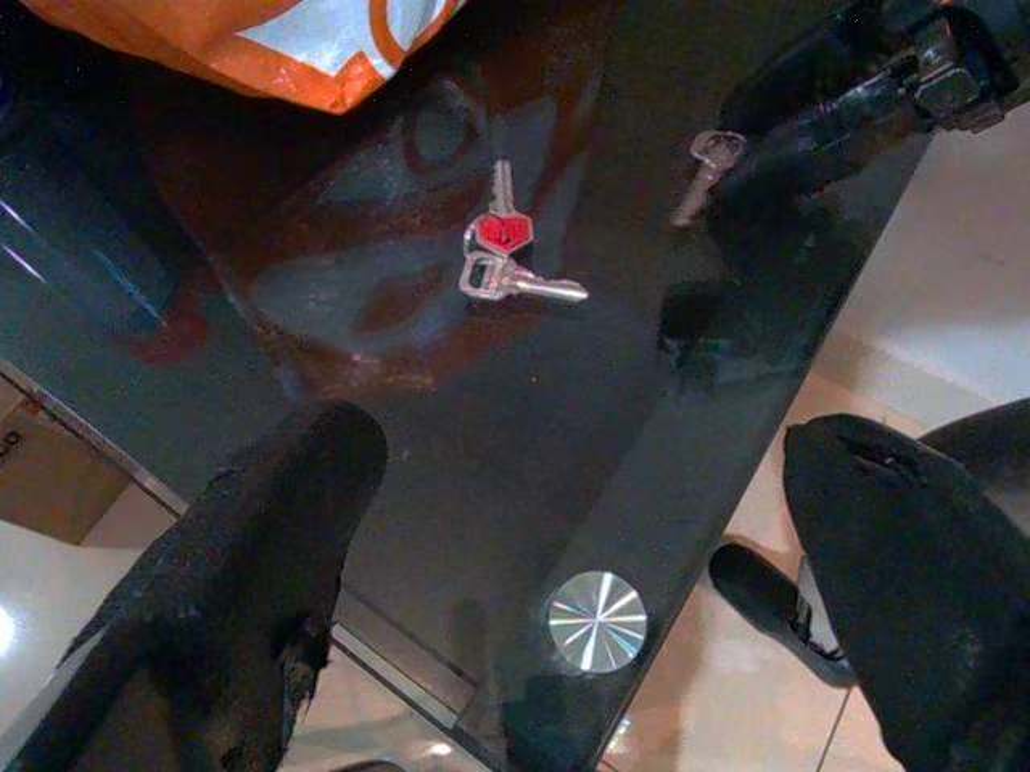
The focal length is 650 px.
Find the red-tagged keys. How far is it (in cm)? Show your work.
Pixel: (507, 258)
Edges: (459, 279), (533, 234)
Size in the image = sqrt((533 - 459)**2 + (279 - 234)**2) = 87 px
Physical size ~ 3.4 cm
Depth = focal length * physical size / size in the image = 650 * 3.4 / 87 = 25.4 cm
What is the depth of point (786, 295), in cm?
24.1
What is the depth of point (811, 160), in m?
0.219
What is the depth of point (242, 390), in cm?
22.8
